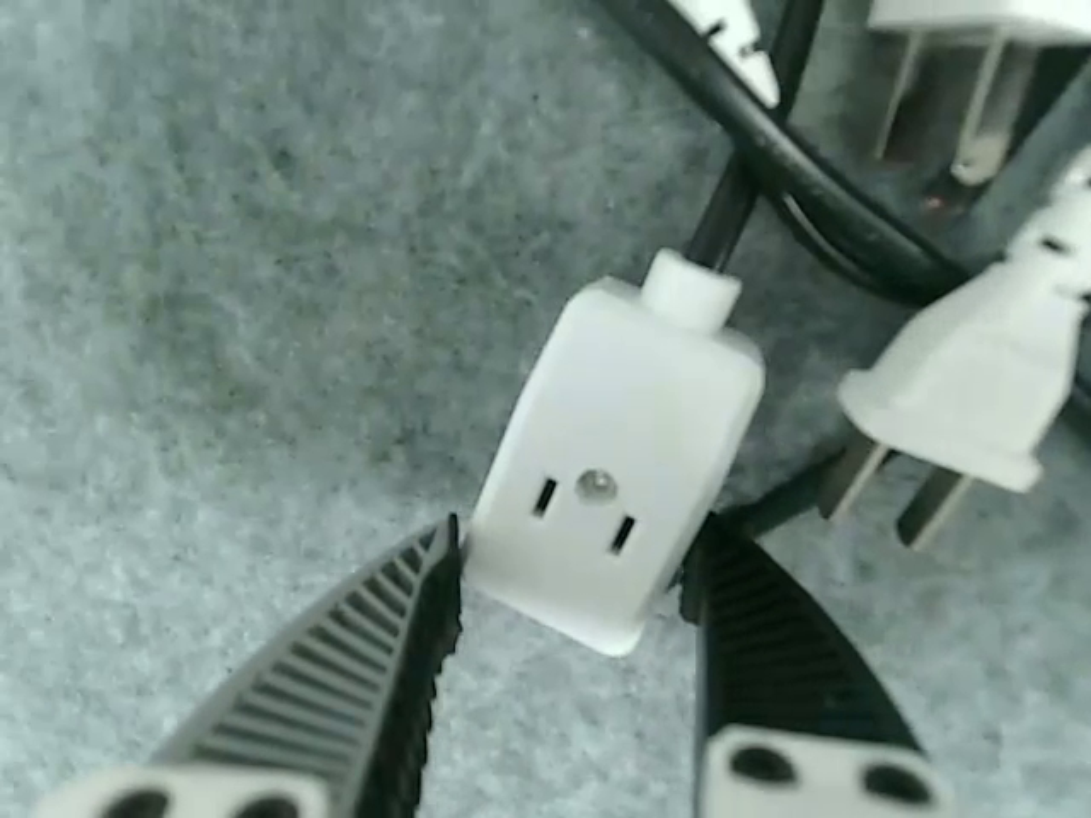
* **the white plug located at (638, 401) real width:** 0.030 meters.
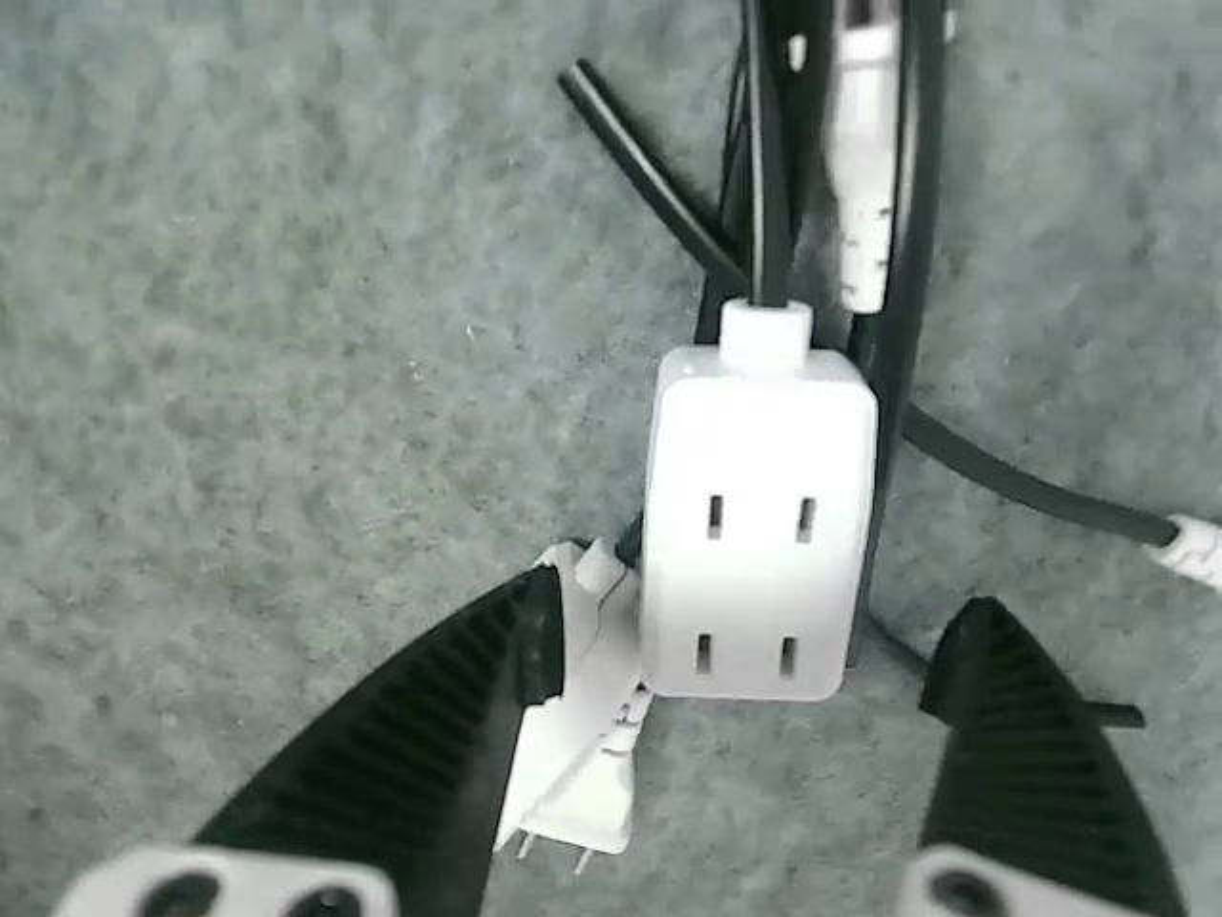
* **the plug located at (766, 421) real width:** 0.030 meters.
